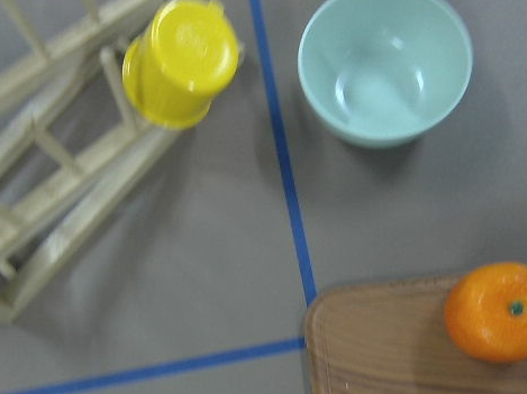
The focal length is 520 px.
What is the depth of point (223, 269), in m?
0.427
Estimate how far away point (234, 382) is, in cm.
41.1
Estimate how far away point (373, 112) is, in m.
0.430
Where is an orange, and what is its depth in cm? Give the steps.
Location: (500, 311)
Opposite edges: (492, 263), (508, 362)
Apparent size = √((508 − 492)² + (362 − 263)²) = 100 px
Actual size ≈ 7.0 cm
Distance = focal length × actual size ÷ apparent size = 520 × 7.0 ÷ 100 = 36.4 cm
